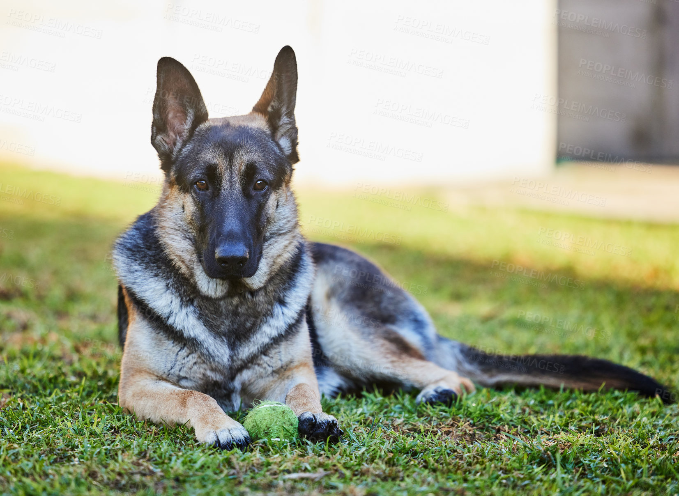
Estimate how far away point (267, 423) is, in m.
3.102
